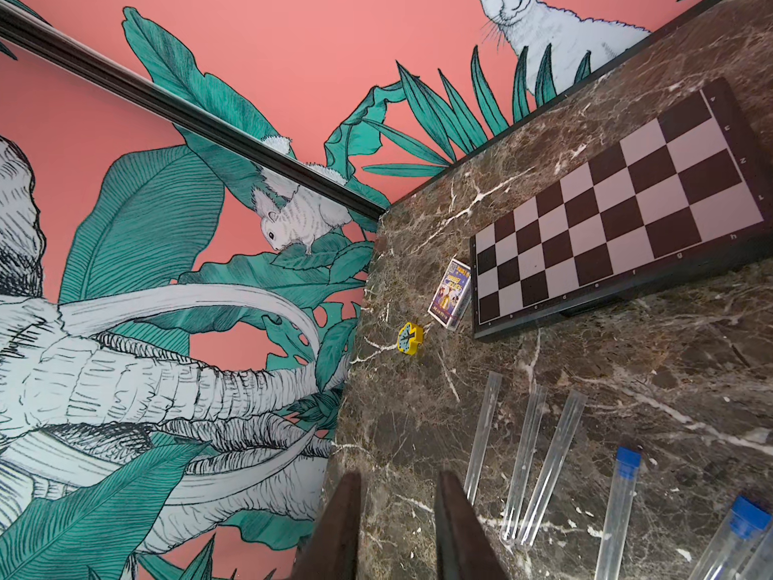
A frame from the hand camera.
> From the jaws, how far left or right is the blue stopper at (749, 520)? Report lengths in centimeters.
right: 22
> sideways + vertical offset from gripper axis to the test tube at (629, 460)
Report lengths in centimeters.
right: 18; down: 15
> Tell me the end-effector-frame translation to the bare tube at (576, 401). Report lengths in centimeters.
right: 17; down: 14; forward: 18
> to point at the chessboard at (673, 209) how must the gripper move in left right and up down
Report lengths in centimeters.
right: 23; up: 2
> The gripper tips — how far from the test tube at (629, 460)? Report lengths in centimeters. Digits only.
26
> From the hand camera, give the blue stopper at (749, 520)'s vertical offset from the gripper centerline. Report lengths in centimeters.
down: 12
